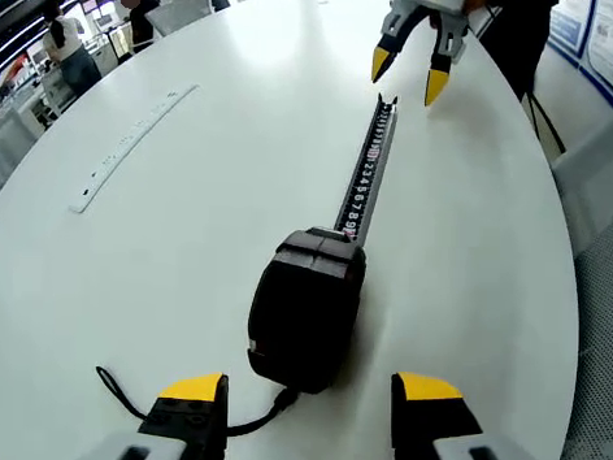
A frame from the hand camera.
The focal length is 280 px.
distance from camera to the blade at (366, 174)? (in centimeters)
24.2 centimetres
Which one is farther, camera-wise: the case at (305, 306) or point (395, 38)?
point (395, 38)
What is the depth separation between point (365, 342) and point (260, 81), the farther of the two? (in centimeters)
22.3 centimetres
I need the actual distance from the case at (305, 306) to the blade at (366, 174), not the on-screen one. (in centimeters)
16.8 centimetres
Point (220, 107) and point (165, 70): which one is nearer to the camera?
point (220, 107)
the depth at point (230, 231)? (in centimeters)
22.8 centimetres
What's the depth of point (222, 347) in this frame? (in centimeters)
17.3 centimetres
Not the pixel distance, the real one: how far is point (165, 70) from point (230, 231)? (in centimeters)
55.9 centimetres
